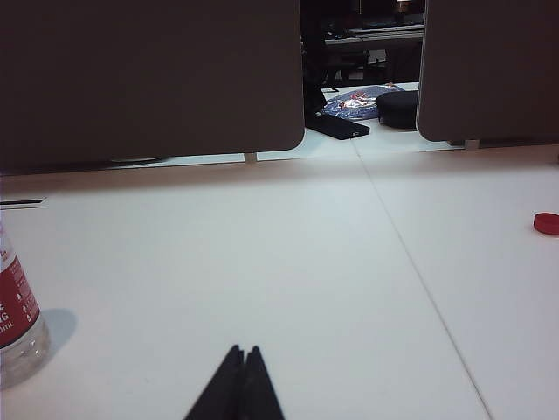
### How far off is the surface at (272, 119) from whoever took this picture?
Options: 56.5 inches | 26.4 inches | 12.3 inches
26.4 inches

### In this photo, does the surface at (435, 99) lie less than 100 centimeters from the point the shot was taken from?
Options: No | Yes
Yes

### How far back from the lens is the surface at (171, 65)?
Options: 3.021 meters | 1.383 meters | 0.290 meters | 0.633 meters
0.633 meters

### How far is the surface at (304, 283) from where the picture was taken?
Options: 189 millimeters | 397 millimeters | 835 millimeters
397 millimeters

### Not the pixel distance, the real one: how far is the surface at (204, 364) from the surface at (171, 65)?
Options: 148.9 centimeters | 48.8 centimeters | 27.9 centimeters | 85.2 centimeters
48.8 centimeters

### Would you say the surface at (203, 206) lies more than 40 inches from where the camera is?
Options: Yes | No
No

